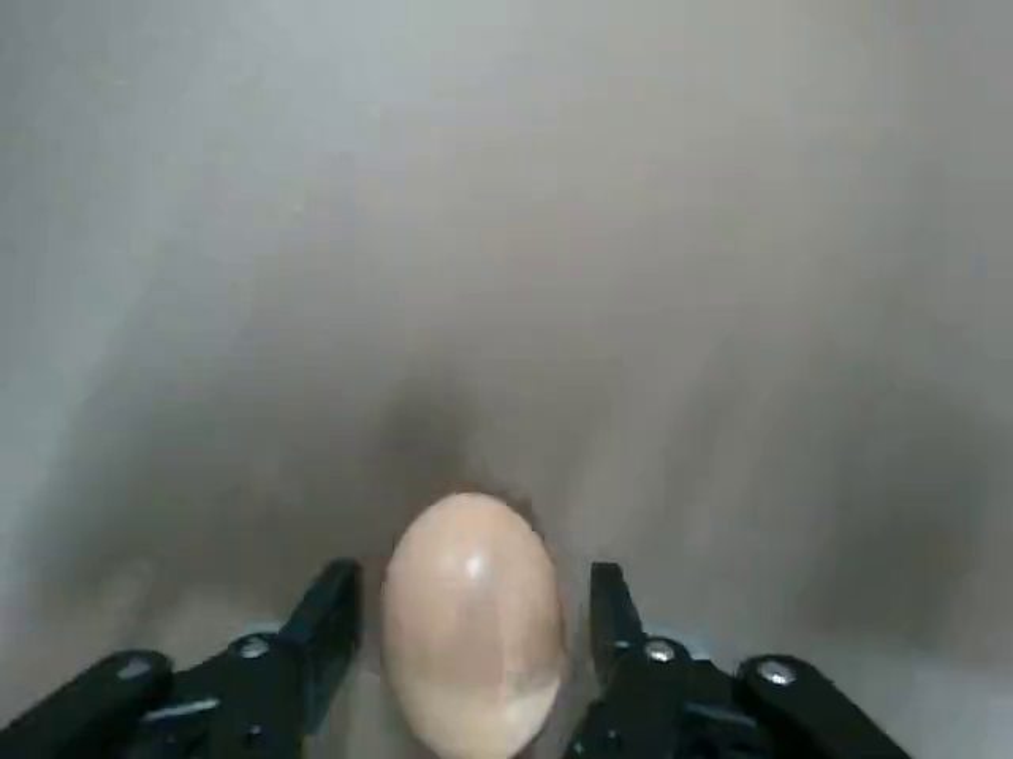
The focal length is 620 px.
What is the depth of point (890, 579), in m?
0.180
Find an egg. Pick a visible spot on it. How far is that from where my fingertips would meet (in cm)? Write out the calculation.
Where the fingertips would meet: pixel (476, 587), depth ~ 15.6 cm
Egg: pixel (472, 609), depth ~ 12.0 cm
Ahead = object depth - fingertip depth = 12.0 - 15.6 = -3.6 cm
Right of the fingertips ~ 0.1 cm
Down from the fingertips ~ -0.7 cm
Distance = sqrt(ahead**2 + right**2 + down**2) = sqrt((-3.6)**2 + 0.1**2 + (-0.7)**2) = 3.7 cm
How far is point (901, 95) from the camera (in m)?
0.191
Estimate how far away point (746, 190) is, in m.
0.176
